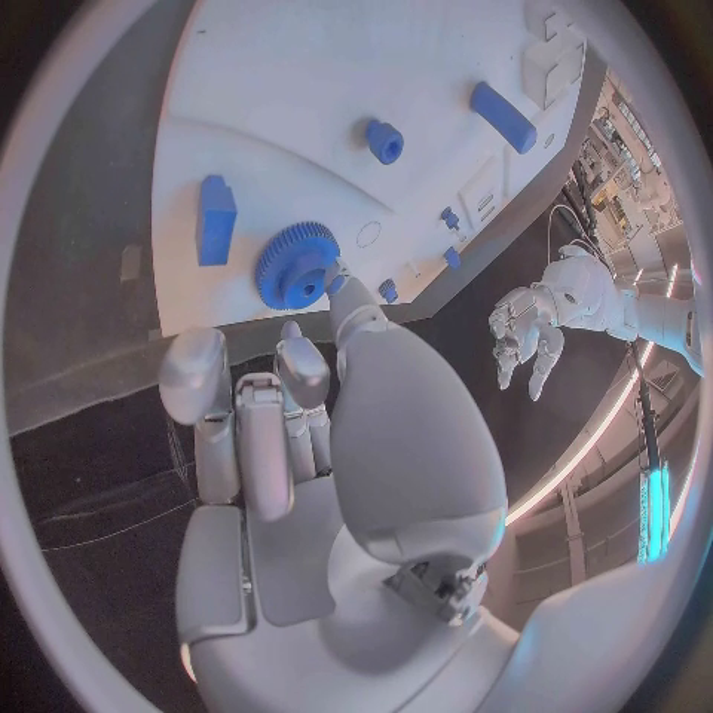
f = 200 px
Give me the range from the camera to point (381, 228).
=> ~15.5 cm
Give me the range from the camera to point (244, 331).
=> ~17.3 cm
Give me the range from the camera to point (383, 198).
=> ~11.2 cm
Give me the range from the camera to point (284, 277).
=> ~11.7 cm
